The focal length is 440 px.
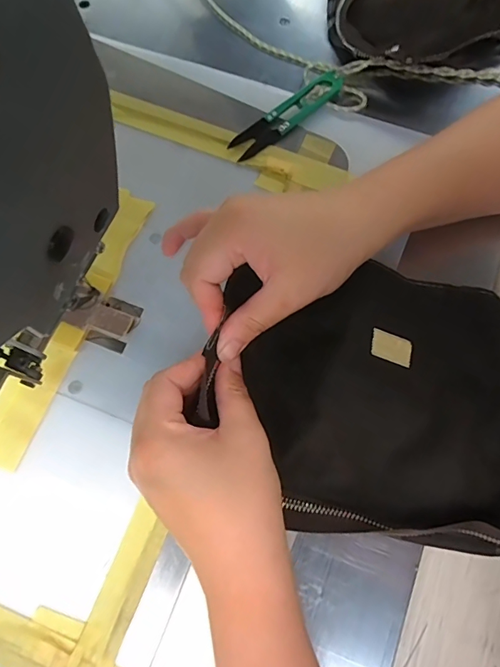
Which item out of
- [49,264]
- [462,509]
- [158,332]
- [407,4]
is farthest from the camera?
[407,4]

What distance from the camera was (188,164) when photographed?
0.336m

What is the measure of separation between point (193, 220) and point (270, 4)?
0.246 m

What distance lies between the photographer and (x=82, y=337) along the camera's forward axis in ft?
0.964

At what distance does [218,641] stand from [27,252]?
18.6cm

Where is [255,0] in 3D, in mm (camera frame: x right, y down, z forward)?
(6, -289, 378)

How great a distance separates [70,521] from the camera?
10.41 inches

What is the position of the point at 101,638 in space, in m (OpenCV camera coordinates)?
(-0.081, 0.167, 0.242)

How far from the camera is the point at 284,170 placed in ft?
1.080

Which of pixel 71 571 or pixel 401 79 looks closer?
pixel 71 571

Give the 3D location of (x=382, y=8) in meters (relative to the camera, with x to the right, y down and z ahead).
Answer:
(0.107, -0.261, 0.346)

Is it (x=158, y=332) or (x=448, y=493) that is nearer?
(x=448, y=493)

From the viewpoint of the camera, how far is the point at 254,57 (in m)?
0.370

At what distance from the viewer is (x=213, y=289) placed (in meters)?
0.236

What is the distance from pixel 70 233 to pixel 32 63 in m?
0.055

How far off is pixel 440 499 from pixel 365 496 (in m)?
0.044

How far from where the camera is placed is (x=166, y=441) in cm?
20.7

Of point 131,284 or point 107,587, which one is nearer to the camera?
point 107,587

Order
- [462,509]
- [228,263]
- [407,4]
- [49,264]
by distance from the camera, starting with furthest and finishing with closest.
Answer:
[407,4]
[462,509]
[228,263]
[49,264]

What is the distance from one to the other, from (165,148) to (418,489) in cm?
30.0

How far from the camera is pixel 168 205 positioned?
327 millimetres

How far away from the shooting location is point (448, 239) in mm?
330

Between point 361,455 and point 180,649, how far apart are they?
14.8cm
